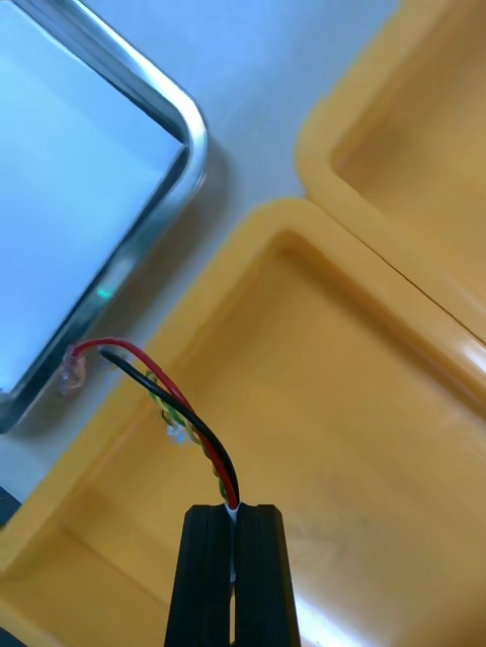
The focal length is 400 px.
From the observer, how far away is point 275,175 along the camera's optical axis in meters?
0.244

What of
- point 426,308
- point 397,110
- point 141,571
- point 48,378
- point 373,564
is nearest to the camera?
point 426,308

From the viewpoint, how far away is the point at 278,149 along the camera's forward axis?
24.1 centimetres

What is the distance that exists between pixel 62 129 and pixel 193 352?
0.165 meters

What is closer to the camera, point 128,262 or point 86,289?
point 128,262

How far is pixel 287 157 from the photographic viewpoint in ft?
0.793

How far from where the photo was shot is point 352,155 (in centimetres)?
23.5

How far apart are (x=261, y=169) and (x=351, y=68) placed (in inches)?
3.33

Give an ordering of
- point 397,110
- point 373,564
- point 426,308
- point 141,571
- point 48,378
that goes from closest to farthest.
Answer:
point 426,308 → point 397,110 → point 48,378 → point 373,564 → point 141,571

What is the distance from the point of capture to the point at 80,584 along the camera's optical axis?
278 millimetres

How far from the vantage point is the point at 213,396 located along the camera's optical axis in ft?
0.885

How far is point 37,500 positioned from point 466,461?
0.866 ft

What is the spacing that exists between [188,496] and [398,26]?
0.293m

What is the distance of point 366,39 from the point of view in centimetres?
22.6

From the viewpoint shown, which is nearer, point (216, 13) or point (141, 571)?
point (216, 13)

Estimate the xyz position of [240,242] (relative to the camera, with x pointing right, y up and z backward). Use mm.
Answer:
(3, 38, -186)

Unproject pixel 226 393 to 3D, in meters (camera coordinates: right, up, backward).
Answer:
(-0.005, -0.047, -0.268)

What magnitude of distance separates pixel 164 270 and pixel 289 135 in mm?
113

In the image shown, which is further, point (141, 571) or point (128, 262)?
point (141, 571)

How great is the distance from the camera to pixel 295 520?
0.908 ft

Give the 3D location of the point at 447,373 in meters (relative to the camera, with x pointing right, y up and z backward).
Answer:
(0.133, -0.031, -0.248)

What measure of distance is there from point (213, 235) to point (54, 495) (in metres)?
0.179

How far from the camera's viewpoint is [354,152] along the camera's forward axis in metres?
0.235
